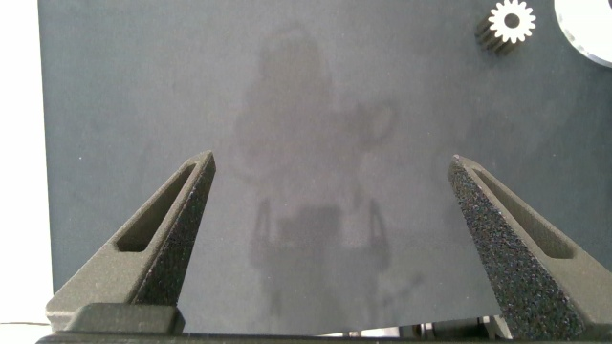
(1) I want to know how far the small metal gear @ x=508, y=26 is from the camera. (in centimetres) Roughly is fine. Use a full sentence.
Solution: Looking through the camera, the small metal gear @ x=508, y=26 is about 29 centimetres away.
